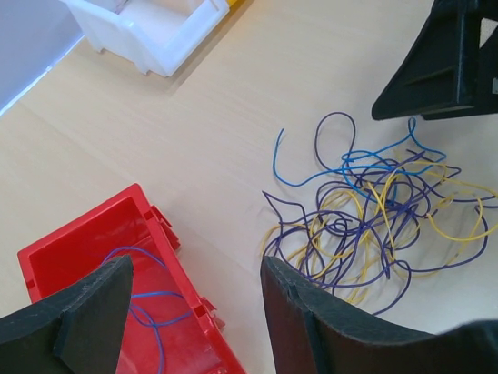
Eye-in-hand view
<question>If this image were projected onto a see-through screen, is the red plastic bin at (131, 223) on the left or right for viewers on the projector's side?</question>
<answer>Left.</answer>
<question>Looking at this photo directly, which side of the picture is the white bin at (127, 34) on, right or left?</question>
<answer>Left.</answer>
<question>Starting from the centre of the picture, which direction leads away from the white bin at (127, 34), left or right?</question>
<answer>Right.</answer>
